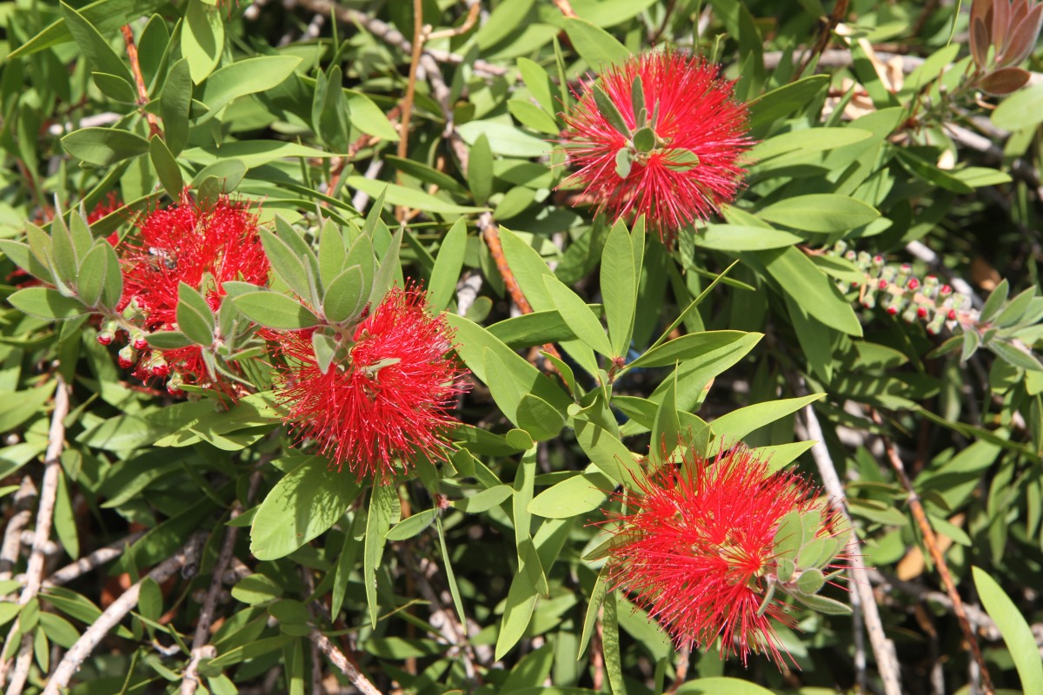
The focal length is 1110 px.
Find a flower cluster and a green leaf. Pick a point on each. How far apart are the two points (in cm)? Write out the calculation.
Flower cluster: pixel (723, 550), depth ~ 37.1 cm
Green leaf: pixel (375, 538), depth ~ 38.6 cm
Gap across the image ~ 11.8 cm
Depth gap = 38.6 - 37.1 = 1.5 cm
Total distance = sqrt(gap across the image**2 + depth gap**2) = sqrt(11.8**2 + 1.5**2) = 11.9 cm
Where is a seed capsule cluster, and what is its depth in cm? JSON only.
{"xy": [906, 293], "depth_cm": 46.3}
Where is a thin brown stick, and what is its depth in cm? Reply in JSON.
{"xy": [506, 270], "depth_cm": 44.8}
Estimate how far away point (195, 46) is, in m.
0.419
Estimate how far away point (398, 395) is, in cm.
37.7
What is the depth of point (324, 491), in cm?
39.0
